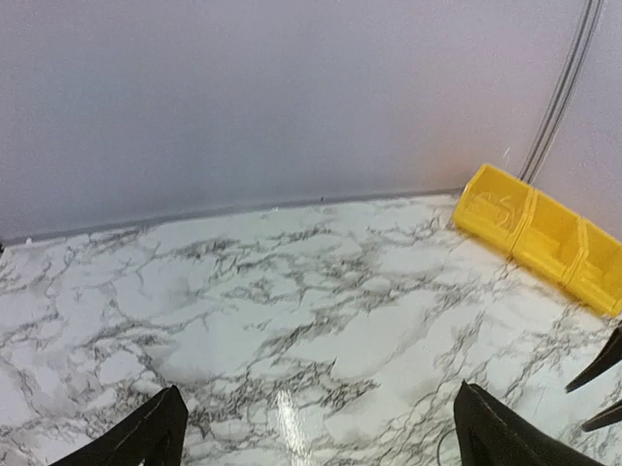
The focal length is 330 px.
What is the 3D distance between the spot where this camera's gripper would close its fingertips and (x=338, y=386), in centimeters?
25.8

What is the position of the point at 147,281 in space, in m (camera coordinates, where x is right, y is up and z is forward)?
(-0.229, -0.056, 0.400)

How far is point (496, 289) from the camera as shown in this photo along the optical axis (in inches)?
17.86

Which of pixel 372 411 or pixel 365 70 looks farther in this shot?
pixel 365 70

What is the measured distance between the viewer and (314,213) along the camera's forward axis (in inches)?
21.28

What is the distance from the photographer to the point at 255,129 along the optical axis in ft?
1.523

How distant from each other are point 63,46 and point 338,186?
19.66 inches

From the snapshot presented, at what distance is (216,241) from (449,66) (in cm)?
47.7

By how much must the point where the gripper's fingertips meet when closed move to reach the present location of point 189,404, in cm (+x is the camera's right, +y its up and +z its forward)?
(-13.3, -11.7, 19.9)

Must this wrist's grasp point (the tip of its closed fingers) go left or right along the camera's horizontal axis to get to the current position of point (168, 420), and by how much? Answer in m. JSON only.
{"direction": "left", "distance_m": 0.046}

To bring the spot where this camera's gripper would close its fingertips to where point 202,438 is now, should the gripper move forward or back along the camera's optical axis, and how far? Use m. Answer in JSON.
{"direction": "forward", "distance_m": 0.175}

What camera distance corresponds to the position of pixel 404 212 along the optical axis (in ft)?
1.883

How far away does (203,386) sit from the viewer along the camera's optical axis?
0.308 meters

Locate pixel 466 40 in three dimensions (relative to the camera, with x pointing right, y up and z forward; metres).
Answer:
(0.253, 0.337, 0.445)

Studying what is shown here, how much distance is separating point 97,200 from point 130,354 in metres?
0.274

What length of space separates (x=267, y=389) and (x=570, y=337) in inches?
17.92

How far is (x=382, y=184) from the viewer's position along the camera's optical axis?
2.023ft

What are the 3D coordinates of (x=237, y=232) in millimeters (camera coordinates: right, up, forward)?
(-121, 11, 489)

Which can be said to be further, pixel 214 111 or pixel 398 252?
pixel 398 252

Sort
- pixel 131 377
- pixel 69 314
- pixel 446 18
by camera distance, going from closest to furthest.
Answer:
pixel 131 377 < pixel 69 314 < pixel 446 18

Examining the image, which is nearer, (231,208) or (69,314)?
(69,314)

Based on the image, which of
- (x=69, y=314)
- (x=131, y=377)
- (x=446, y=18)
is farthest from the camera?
(x=446, y=18)

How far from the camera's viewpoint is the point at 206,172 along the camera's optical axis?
1.597ft

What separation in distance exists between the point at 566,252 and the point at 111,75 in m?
0.795

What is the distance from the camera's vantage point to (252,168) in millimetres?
508

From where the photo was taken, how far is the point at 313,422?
295 mm

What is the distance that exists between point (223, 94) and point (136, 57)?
133mm
